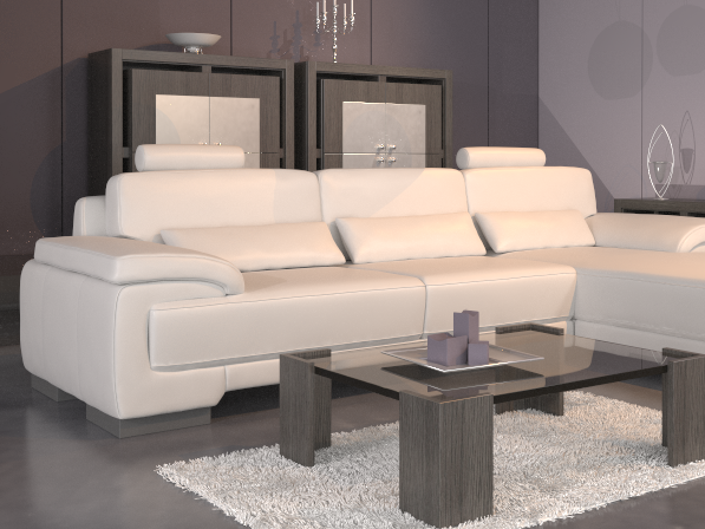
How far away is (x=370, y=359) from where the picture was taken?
2800 mm

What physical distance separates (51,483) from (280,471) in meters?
0.56

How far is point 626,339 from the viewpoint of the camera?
3808 mm

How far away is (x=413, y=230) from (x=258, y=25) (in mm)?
2580

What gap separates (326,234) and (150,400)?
1.13m

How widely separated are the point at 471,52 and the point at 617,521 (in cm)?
527

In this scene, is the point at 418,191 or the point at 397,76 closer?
the point at 418,191

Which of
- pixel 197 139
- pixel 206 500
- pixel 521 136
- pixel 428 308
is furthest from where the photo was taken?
pixel 521 136

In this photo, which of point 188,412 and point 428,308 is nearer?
point 188,412

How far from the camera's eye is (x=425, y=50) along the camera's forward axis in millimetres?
6971

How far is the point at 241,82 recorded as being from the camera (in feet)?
19.0

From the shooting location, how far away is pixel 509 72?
291 inches

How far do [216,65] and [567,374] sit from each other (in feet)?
12.1

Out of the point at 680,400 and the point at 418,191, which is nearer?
the point at 680,400

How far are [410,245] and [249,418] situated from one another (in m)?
1.15

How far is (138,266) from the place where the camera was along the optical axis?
304 centimetres

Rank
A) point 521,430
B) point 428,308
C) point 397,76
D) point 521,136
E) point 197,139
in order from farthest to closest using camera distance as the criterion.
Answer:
point 521,136, point 397,76, point 197,139, point 428,308, point 521,430

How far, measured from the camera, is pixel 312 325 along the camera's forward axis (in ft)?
11.0

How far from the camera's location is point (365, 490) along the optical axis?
256 centimetres

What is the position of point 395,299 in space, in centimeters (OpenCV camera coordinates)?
(14, 11, 352)

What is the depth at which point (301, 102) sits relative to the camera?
6122 millimetres

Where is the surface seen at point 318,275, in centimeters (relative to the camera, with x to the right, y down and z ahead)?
(-11, 4, 360)

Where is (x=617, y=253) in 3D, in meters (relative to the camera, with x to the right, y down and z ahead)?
(1.09, -0.04, 4.28)
